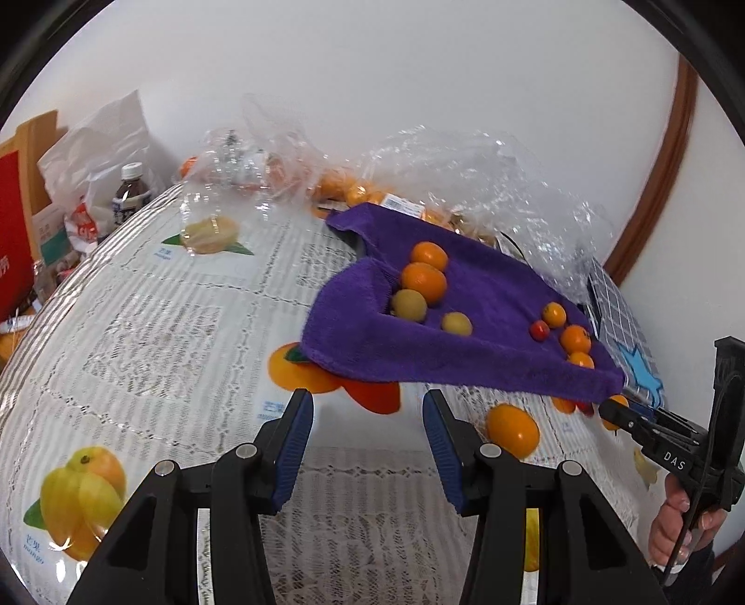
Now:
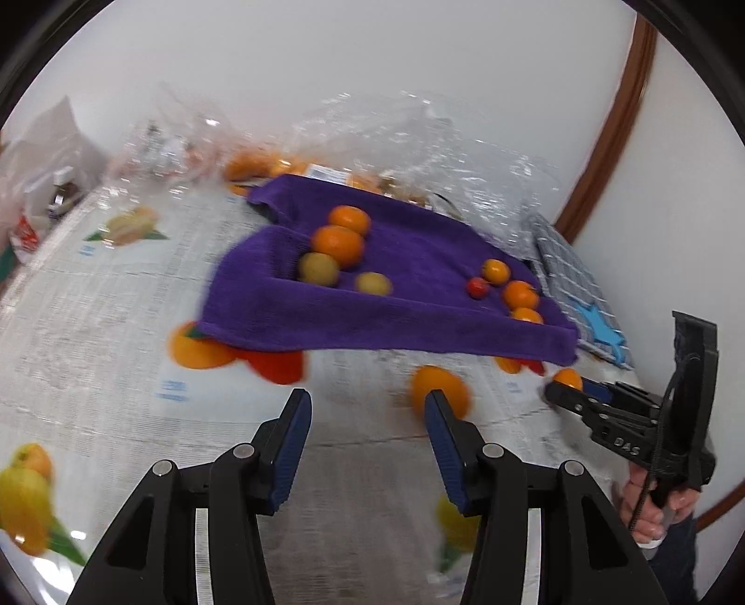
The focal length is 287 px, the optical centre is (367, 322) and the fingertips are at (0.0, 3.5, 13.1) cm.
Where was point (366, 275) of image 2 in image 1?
[451, 314]
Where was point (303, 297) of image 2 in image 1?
[402, 333]
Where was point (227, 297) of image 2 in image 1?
[330, 325]
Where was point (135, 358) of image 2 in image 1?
[226, 373]
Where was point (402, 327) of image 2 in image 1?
[480, 366]
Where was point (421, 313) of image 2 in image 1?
[500, 355]
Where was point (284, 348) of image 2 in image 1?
[382, 380]
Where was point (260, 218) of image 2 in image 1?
[342, 243]
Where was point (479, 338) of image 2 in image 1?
[542, 379]
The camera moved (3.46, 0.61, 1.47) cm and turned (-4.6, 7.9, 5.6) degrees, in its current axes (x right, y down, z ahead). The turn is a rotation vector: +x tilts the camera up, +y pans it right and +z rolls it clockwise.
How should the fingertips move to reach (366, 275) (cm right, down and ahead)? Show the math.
In image 1: (451, 314)
Lens distortion: small
Corrected for the turn = (451, 314) rotated by (4.6, -7.9, -5.6) degrees = (408, 285)
Disparity in x = 408 − 366 = 42 px
Pixels from centre = 408 − 367 = 41 px
Depth = (focal length × move right − pixels from centre × move ahead) ÷ disparity = (287 × 3.46 − 41 × 1.47) ÷ 42 = (993.02 − 60.27) ÷ 42 = 932.75 ÷ 42 = 22.2 cm
Right of the camera = (x − centre x) × depth ÷ focal length = (366 − 367) × 22.2 ÷ 287 = -0.1 cm
Down from the camera = (y − centre y) × depth ÷ focal length = (275 − 322) × 22.2 ÷ 287 = -3.6 cm
From the fingertips = (right, down, depth) − fingertips = (-0.1, -3.6, 22.2) − (0.0, 3.5, 13.1) = (-0.1, -7.1, 9.1) cm
Would closing now pinch that exact spot? no
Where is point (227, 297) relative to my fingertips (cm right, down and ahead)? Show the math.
In image 1: (330, 325)
Lens distortion: too large to triangulate
Estimated depth ≈ 14.7 cm
Right of the camera ≈ -7.9 cm
Down from the camera ≈ -1.4 cm
From the fingertips = (right, down, depth) − fingertips = (-7.9, -1.4, 14.7) − (0.0, 3.5, 13.1) = (-7.9, -4.9, 1.6) cm
Would closing now pinch that exact spot? no
